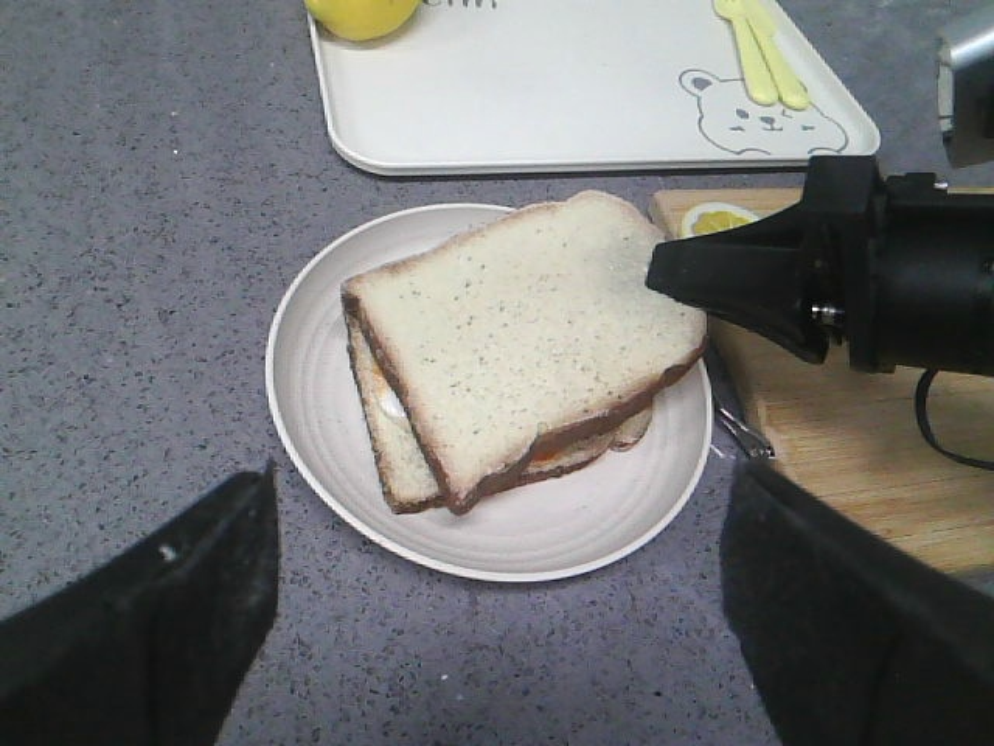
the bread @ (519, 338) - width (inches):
4.9
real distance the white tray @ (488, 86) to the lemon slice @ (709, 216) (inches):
6.7
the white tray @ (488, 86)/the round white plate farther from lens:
white tray
